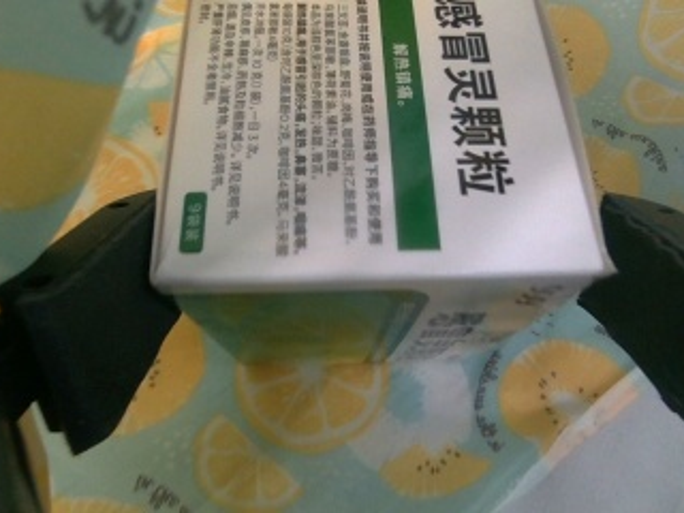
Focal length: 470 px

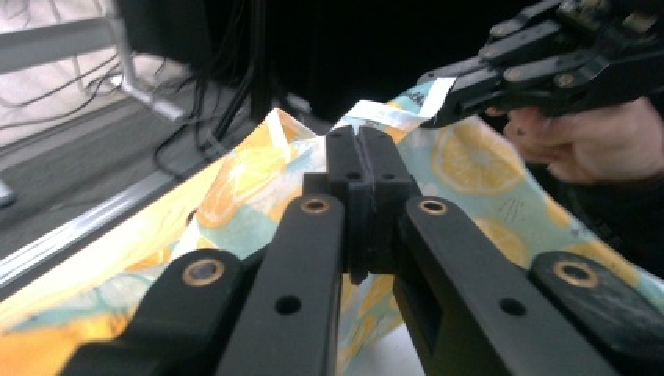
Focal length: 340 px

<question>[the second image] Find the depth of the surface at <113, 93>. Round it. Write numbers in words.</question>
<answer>One hundred sixty-nine centimetres.</answer>
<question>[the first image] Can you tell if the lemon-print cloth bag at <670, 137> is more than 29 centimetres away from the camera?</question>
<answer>No.</answer>
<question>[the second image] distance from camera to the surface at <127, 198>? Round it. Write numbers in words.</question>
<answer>One hundred twenty-six centimetres.</answer>
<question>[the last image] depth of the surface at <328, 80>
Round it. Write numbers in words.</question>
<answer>One hundred seventy-one centimetres.</answer>
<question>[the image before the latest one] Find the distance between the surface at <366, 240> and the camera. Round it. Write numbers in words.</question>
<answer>Seven centimetres.</answer>
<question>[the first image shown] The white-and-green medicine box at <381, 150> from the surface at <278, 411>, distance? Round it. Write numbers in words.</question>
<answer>Ten centimetres.</answer>
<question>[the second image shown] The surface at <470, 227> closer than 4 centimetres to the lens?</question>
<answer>No.</answer>
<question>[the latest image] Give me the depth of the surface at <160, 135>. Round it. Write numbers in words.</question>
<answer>One hundred fifty-five centimetres.</answer>
